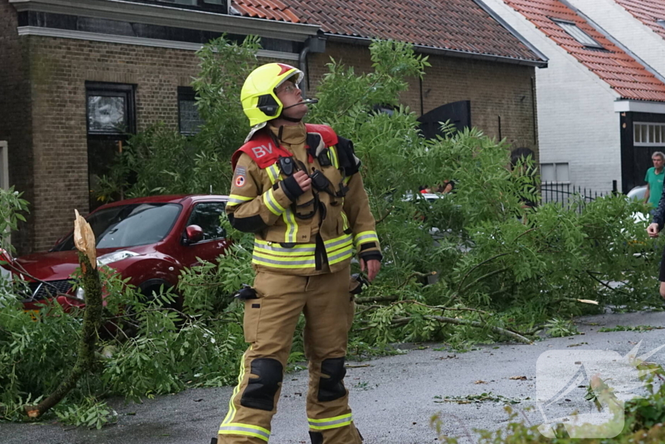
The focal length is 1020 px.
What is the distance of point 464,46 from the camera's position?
23826mm

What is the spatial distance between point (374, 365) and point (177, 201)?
145 inches

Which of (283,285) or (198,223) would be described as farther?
(198,223)

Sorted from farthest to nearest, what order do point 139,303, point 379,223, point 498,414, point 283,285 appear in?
point 379,223
point 139,303
point 498,414
point 283,285

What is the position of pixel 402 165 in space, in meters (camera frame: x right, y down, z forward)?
(0.72, -0.58, 10.52)

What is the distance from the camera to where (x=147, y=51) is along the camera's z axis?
1669 centimetres

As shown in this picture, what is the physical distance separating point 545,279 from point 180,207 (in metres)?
4.04

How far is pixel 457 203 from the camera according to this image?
36.4 ft

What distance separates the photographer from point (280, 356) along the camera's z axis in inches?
199

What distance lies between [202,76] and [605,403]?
1218 cm

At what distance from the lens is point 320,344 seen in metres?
5.18

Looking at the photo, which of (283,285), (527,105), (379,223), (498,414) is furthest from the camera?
(527,105)

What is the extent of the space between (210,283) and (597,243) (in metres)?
4.45

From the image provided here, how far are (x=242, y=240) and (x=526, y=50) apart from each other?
1806 centimetres

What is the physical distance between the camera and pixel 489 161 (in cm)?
1091

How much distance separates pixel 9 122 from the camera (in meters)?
15.3

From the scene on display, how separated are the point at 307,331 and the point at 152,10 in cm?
1227

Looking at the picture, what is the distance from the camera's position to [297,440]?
6.12 metres

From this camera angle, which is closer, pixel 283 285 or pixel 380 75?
pixel 283 285

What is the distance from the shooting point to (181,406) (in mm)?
7454

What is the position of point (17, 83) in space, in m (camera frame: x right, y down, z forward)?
(-4.70, -2.07, 15.21)

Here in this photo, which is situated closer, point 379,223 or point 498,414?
point 498,414

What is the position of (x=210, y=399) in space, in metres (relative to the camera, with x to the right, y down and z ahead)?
(-0.91, 1.33, 7.61)
